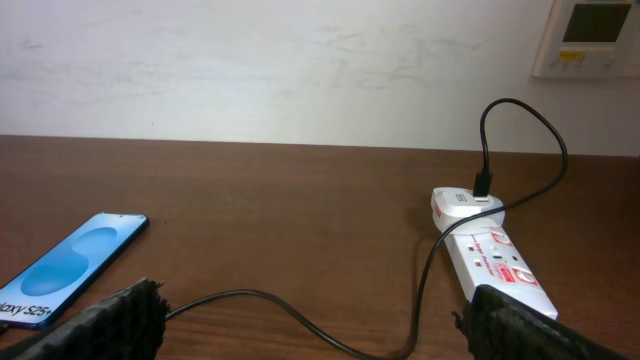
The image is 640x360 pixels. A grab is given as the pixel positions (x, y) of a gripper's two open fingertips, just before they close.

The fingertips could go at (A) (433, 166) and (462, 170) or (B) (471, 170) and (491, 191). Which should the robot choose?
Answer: B

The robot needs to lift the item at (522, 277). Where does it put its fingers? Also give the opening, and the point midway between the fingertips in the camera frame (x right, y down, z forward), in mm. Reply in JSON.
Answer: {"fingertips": [[459, 180], [505, 192]], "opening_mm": 47, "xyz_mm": [177, 8, 347]}

